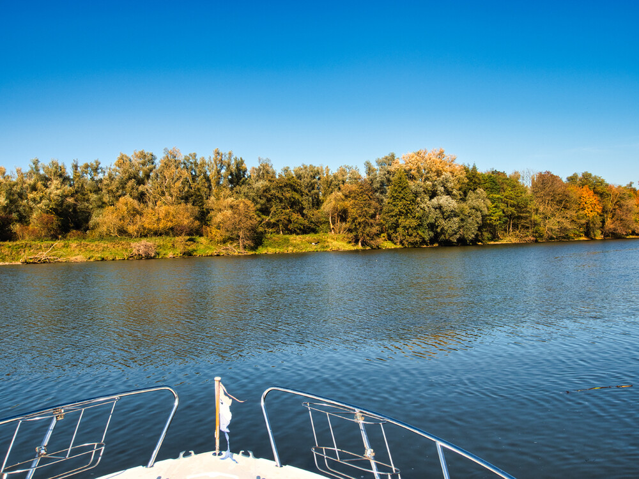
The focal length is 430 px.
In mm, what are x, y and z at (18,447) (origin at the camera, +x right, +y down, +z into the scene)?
(-7504, 5192, 10750)

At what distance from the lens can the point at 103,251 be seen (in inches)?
3019

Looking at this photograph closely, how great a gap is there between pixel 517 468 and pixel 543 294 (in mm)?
24363

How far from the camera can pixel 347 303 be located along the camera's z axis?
29594 mm

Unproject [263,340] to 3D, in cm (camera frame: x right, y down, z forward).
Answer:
(-269, 484, 2072)

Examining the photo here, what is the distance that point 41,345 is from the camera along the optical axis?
20750mm

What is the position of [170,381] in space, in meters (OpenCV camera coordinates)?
(-5.28, 5.03, 15.24)

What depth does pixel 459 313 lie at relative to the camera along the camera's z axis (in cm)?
2498

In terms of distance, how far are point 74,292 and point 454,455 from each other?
3675 centimetres

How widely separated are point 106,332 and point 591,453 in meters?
22.1

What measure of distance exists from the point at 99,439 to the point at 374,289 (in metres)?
26.2

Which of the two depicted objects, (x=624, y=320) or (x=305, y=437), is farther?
(x=624, y=320)

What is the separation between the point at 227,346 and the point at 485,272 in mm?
32089

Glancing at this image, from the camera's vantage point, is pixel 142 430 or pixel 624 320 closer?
pixel 142 430

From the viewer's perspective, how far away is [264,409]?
25.7 feet

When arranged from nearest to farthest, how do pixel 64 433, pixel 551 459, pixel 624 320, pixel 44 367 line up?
1. pixel 551 459
2. pixel 64 433
3. pixel 44 367
4. pixel 624 320

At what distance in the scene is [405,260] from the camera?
58938 millimetres

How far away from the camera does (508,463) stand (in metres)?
9.27

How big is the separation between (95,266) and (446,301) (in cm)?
5356

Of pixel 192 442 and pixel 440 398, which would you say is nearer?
pixel 192 442

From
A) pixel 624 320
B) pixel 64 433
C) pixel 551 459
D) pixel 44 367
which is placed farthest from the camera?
pixel 624 320

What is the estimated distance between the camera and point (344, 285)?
3812 cm

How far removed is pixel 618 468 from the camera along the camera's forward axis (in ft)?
29.7
